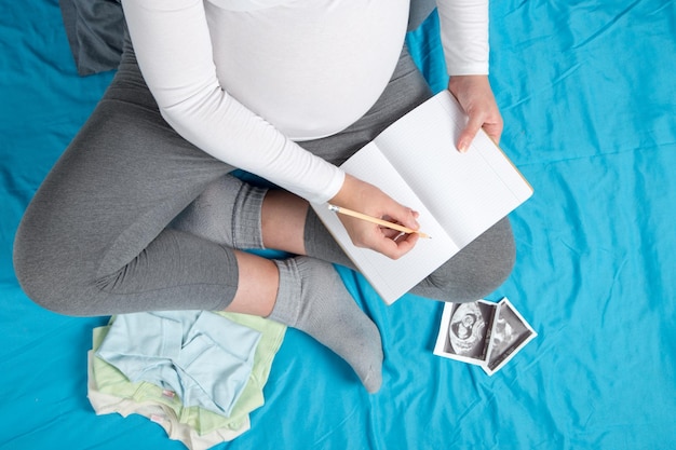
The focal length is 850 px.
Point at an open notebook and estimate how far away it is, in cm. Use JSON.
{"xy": [431, 190], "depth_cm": 136.8}
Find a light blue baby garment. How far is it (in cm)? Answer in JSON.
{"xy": [185, 354], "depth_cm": 158.1}
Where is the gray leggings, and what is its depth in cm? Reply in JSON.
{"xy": [157, 182], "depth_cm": 132.1}
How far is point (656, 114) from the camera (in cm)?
168.8
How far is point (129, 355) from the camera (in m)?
1.564
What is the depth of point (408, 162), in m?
1.377
